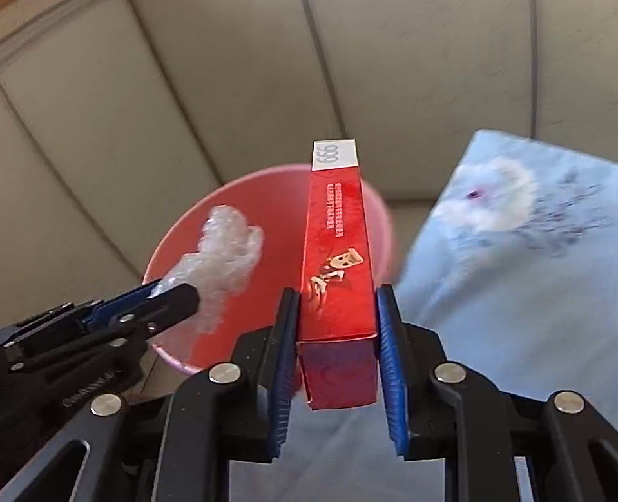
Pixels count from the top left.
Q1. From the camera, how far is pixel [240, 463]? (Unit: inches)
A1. 8.5 inches or so.

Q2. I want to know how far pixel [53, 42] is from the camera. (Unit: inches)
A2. Estimated at 20.6 inches.

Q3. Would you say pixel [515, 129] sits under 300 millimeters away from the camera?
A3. No.

